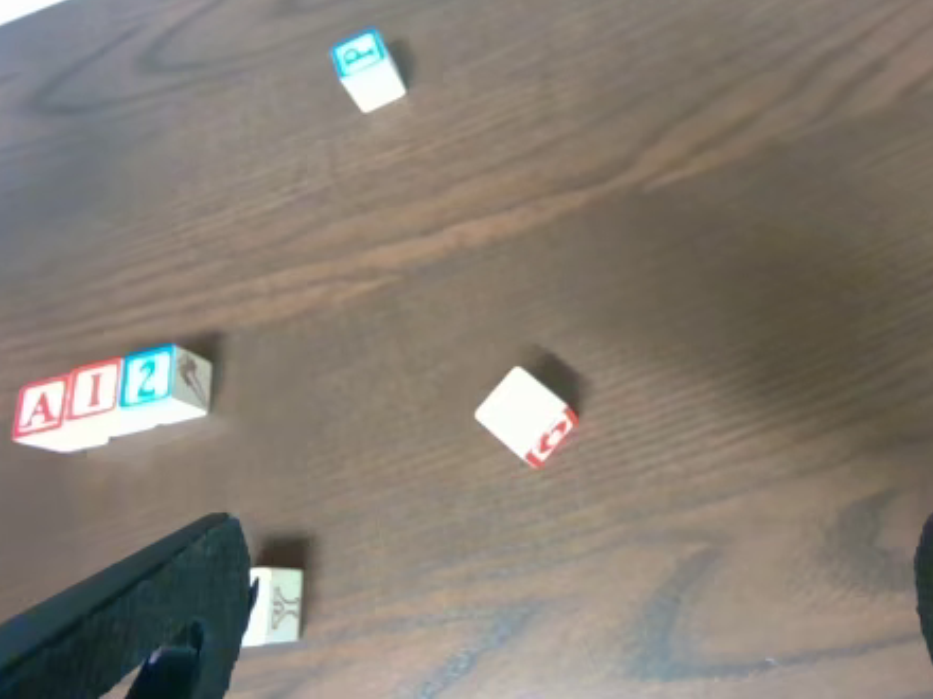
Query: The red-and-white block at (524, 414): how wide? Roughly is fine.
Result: 4 centimeters.
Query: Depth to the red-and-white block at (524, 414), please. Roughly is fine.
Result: 30 centimeters.
